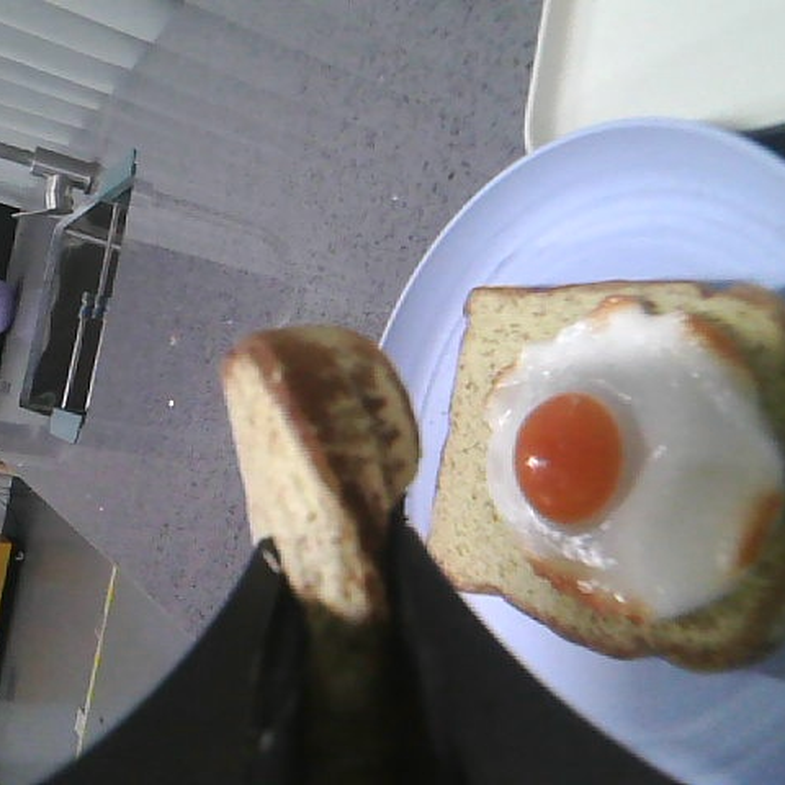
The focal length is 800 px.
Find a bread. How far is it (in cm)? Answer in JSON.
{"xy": [731, 630], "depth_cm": 20.1}
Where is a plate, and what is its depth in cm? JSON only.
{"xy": [641, 200], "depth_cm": 25.6}
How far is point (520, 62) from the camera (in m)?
0.35
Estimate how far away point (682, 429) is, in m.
0.21
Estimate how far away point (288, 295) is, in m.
0.51
